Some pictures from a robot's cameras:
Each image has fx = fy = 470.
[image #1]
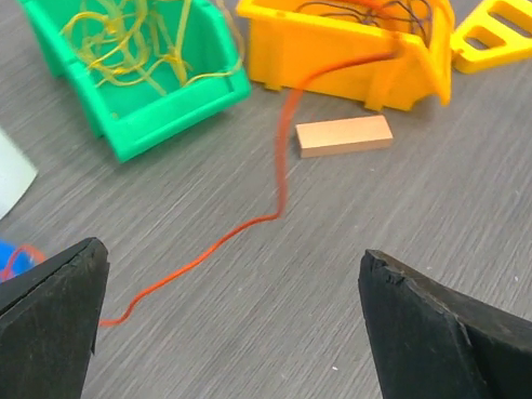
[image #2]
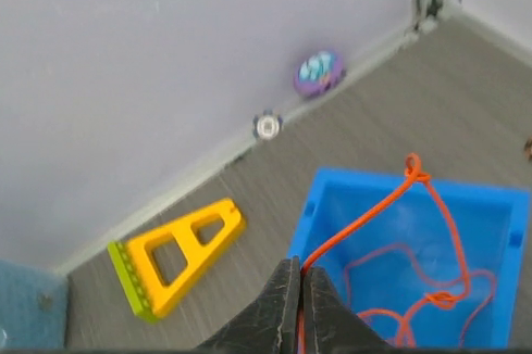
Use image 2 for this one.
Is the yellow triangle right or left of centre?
left
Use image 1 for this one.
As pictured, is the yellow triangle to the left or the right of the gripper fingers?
right
